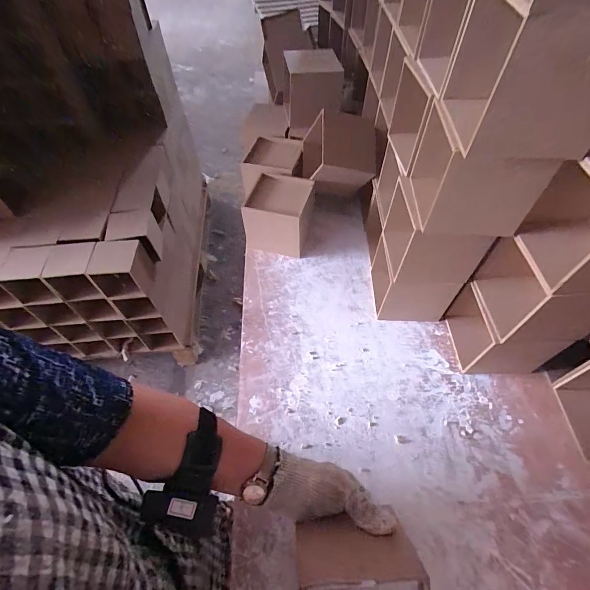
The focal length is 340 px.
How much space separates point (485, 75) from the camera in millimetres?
348

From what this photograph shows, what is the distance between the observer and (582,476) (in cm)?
46.7

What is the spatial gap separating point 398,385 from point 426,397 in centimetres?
4.4

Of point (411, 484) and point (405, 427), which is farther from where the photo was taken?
point (405, 427)

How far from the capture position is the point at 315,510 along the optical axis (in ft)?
1.197

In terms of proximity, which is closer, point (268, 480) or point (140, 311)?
point (268, 480)

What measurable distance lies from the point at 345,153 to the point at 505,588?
2.417 ft

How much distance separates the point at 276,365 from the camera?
560mm

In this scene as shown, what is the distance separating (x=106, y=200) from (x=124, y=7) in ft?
1.870

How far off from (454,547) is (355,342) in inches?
11.62

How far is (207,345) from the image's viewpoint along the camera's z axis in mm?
1372

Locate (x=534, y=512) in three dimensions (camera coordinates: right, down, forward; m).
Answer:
(0.309, 0.281, 0.443)

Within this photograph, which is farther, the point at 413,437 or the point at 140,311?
the point at 140,311

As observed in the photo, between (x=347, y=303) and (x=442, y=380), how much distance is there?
0.202 metres

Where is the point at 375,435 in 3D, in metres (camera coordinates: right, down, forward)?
(0.117, 0.204, 0.496)

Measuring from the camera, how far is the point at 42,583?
0.574 feet

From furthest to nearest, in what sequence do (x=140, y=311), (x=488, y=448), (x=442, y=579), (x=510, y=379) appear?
(x=140, y=311) → (x=510, y=379) → (x=488, y=448) → (x=442, y=579)

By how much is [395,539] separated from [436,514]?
5.56 inches

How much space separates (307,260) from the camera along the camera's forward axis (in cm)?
70.1

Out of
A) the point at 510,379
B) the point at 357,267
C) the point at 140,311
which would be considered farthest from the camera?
the point at 140,311

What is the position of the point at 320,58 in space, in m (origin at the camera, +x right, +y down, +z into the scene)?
(0.058, -0.527, 0.766)

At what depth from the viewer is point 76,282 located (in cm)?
90.9

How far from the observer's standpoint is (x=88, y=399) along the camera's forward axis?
0.955 feet
